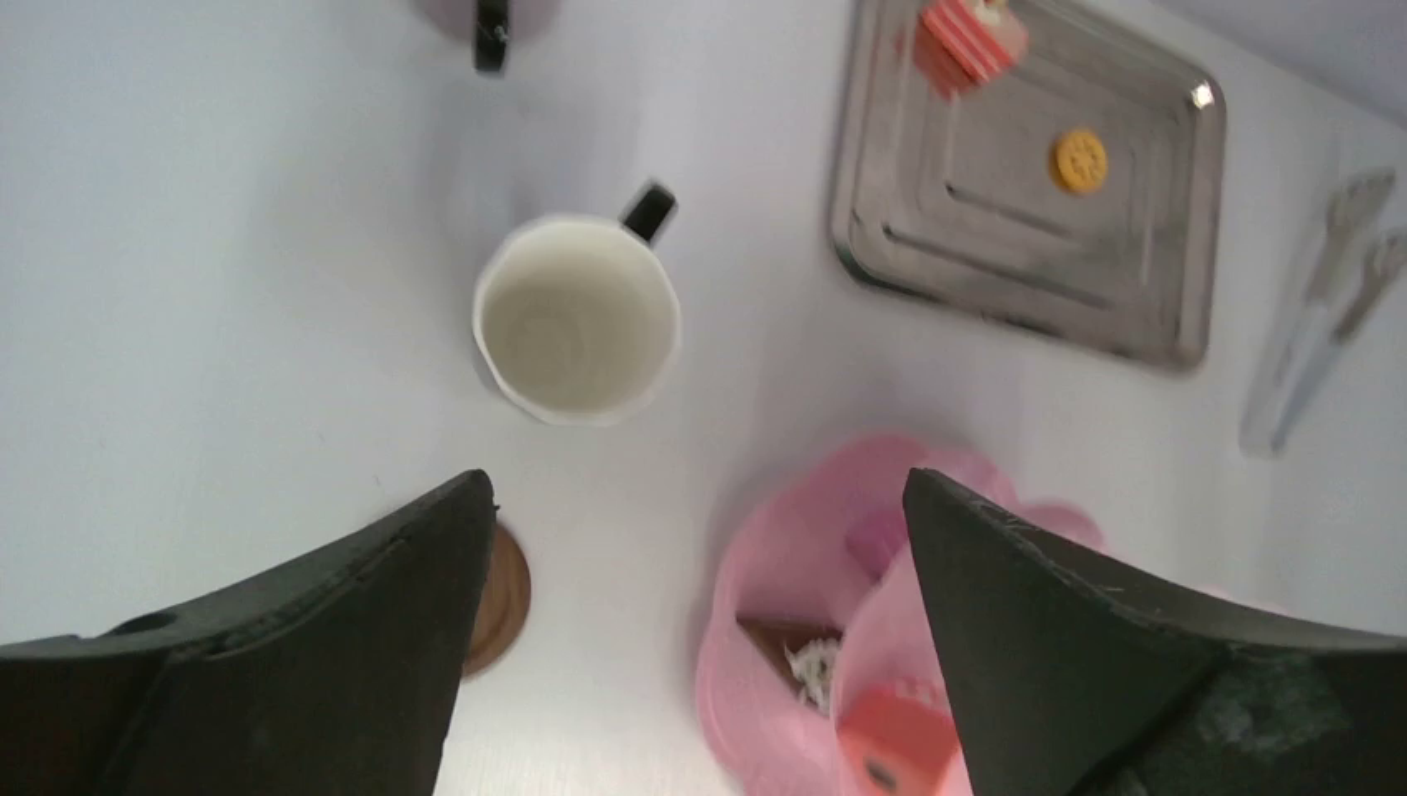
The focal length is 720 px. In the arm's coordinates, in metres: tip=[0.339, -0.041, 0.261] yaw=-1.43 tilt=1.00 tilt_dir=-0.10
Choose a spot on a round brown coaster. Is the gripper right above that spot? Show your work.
Round brown coaster: pixel (500, 617)
Spot straight below the gripper: (539, 468)
Error right in the image ≈ -0.019 m
Error up in the image ≈ -0.078 m
Image right, in the arm's axes = (cos(yaw), sin(yaw)) = (cos(-1.43), sin(-1.43)) = (0.140, -0.990)
Image up, in the arm's axes = (-sin(yaw), cos(yaw)) = (0.990, 0.140)
Move = error right × image right + error up × image up = -0.019 × (0.140, -0.990) + (-0.078) × (0.990, 0.140) = (-0.080, 0.008) m
Goal = tip + move = (0.339, -0.041) + (-0.080, 0.008) = (0.259, -0.033) m
Distance to move = √((-0.080)² + 0.008²) = 0.080 m
Lined up (within 0.02 m)? 0.080 ≥ 0.02, so no
